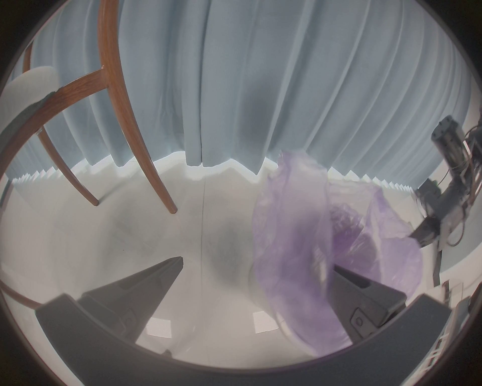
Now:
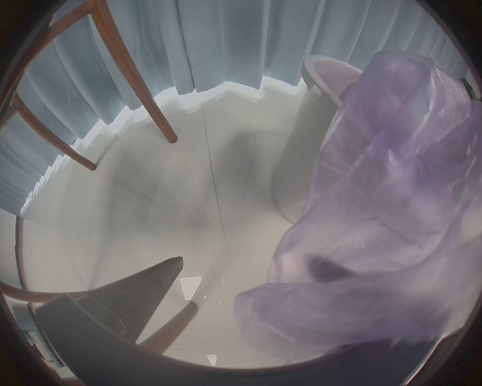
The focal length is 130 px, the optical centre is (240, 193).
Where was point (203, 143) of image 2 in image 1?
[198, 222]
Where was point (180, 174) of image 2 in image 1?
[174, 248]
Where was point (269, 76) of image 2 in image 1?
[270, 159]
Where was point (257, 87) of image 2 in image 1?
[256, 172]
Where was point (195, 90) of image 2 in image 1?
[201, 164]
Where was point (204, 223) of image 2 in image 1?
[187, 295]
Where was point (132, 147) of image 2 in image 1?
[136, 202]
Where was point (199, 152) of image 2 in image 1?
[193, 230]
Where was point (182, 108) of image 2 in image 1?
[187, 177]
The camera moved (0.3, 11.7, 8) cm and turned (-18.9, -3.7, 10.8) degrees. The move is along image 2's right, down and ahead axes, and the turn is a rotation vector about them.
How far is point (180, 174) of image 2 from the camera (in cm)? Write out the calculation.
Match in image 1: (174, 248)
Lens distortion: too large to triangulate
Estimated depth ≈ 30.5 cm
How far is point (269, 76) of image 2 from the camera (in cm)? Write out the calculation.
Match in image 1: (270, 159)
Lens distortion: too large to triangulate
Estimated depth ≈ 42.7 cm
